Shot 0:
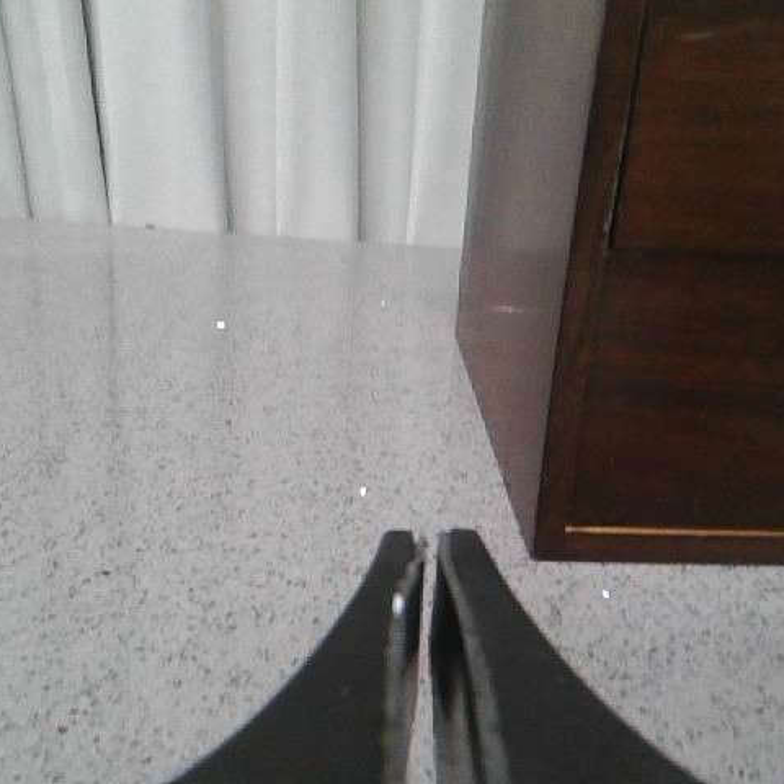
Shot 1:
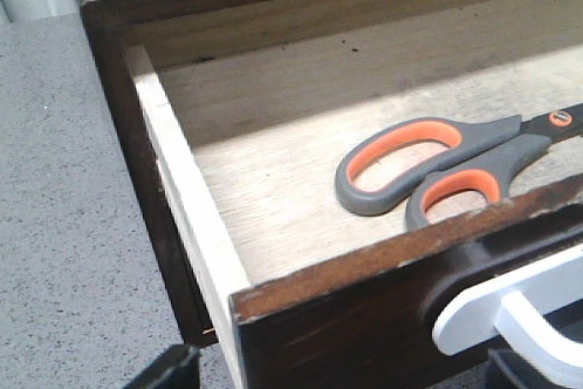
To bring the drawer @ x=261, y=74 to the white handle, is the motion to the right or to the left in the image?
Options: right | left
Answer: right
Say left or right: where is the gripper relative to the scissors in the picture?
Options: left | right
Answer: left
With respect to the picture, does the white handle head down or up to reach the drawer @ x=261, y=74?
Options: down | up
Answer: up
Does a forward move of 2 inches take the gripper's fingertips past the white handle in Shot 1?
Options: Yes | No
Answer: Yes
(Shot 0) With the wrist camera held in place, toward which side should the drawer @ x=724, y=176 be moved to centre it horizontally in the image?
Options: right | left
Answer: left
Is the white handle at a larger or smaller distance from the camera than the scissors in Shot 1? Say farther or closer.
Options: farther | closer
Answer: closer
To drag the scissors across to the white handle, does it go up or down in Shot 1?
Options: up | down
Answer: down
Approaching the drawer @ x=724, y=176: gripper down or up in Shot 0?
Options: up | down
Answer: up
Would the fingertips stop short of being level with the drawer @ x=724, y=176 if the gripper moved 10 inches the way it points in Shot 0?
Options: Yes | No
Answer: No
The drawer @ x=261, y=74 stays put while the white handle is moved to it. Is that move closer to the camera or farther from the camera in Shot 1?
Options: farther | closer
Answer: farther
